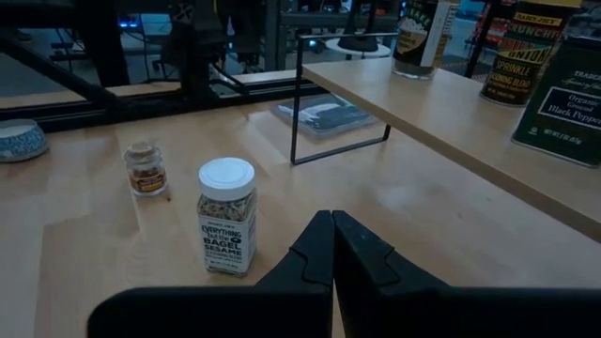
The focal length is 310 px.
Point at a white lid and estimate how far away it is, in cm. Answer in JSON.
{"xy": [226, 175], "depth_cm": 24.5}
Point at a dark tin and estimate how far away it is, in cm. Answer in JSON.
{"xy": [560, 123], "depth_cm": 22.6}
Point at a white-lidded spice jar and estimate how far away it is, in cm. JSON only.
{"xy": [226, 207], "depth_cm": 24.3}
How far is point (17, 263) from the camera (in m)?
0.28
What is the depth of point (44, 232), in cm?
31.5
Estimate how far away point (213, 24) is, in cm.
51.9
